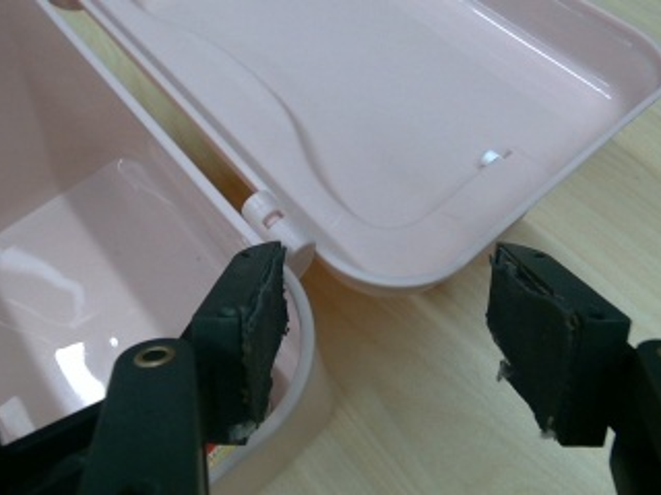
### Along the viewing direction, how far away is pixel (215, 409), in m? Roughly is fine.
0.07 metres

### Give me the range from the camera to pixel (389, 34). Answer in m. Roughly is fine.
0.19 metres

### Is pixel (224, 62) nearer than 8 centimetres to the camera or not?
no

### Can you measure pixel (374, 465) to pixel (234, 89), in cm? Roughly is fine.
17 centimetres

